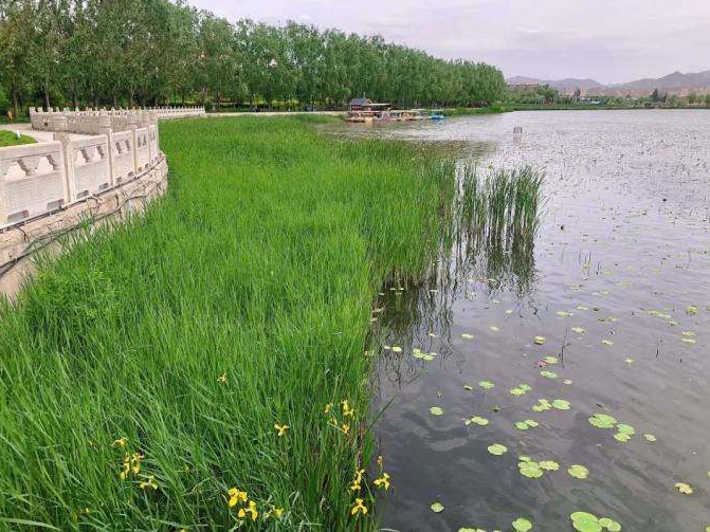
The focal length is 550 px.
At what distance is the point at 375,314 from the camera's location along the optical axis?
22.6 feet

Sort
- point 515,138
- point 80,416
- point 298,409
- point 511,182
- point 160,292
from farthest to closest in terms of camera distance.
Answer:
point 515,138
point 511,182
point 160,292
point 298,409
point 80,416

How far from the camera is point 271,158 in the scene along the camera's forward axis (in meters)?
14.7

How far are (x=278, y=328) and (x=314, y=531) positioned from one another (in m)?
1.71

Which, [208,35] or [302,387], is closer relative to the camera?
[302,387]

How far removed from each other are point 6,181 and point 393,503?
480 cm

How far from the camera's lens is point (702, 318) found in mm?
6842

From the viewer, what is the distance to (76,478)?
239 centimetres

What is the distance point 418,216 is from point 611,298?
2891mm

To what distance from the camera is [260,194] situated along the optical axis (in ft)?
29.3

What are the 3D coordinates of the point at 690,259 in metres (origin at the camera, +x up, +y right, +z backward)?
(0.11, 5.68, -9.36)

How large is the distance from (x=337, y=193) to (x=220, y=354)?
600 centimetres

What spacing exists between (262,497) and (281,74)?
220 feet

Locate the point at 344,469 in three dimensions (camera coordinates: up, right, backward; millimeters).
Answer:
(-1166, -61, -3172)

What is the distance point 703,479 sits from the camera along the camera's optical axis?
3957 millimetres

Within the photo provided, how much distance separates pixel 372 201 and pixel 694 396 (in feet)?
16.8

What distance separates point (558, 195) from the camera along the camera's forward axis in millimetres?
15476

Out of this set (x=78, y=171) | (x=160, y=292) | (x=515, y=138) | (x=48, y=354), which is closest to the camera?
(x=48, y=354)

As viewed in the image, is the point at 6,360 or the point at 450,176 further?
the point at 450,176

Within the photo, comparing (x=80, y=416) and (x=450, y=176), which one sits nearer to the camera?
(x=80, y=416)

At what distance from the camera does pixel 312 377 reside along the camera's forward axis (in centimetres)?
353

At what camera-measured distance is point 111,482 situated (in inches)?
95.8

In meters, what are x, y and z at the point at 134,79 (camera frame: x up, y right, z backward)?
(15.00, -17.73, -44.41)
